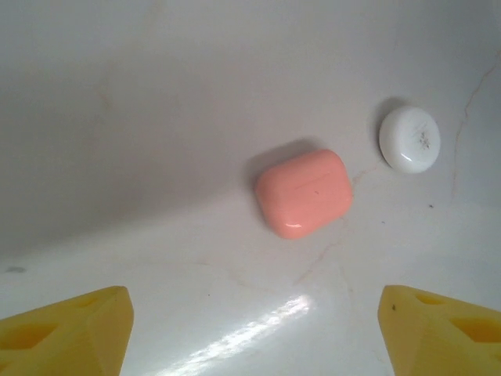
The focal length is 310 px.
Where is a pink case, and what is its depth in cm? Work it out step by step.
Position in the image: (303, 193)
Edge pixels: (291, 160), (320, 227)
Size in pixels = sqrt((320 - 291)**2 + (227 - 160)**2) = 73 px
Real size ~ 4.2 cm
Distance from the camera = focal length * real size / size in pixels = 310 * 4.2 / 73 = 17.8 cm
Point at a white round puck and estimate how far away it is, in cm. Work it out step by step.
Position in the image: (409, 135)
Edge pixels: (409, 106), (409, 172)
Size in pixels = 172 - 106 = 66 px
Real size ~ 4.6 cm
Distance from the camera = focal length * real size / size in pixels = 310 * 4.6 / 66 = 21.6 cm
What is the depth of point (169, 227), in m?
0.165
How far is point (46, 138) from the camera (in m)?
0.146
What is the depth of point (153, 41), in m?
0.168
